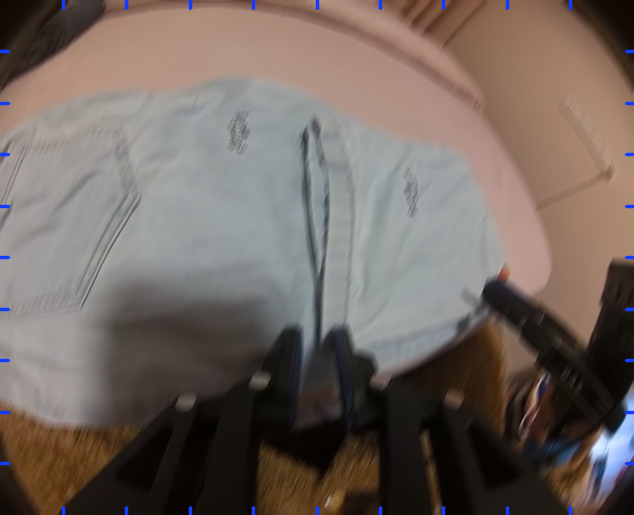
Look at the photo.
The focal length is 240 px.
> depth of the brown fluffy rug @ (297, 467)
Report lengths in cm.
About 15.8 cm.
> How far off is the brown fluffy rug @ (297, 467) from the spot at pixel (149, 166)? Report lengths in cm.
About 23.4 cm.
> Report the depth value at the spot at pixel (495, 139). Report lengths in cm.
About 52.5 cm.
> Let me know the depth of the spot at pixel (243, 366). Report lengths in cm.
About 9.6 cm.
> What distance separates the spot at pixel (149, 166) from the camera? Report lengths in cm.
About 8.8 cm.
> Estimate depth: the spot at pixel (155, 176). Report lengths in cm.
About 9.0 cm.
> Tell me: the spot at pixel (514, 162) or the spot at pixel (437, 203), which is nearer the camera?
The spot at pixel (437, 203).
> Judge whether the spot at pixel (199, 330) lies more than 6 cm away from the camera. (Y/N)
Y.
